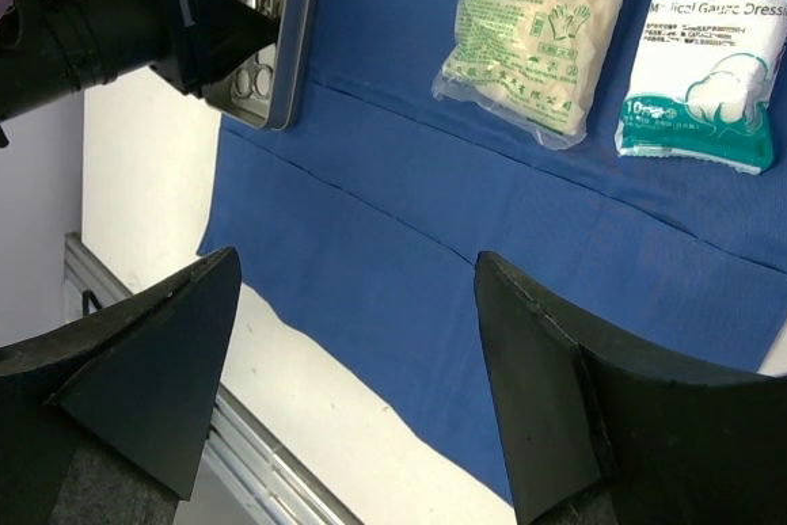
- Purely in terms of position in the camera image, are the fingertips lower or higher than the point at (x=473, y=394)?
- Higher.
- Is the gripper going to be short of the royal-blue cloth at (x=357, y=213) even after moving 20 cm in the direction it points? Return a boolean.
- False
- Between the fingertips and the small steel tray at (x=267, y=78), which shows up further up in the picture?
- The small steel tray at (x=267, y=78).
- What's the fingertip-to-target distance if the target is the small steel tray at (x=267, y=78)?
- 30.1 cm.
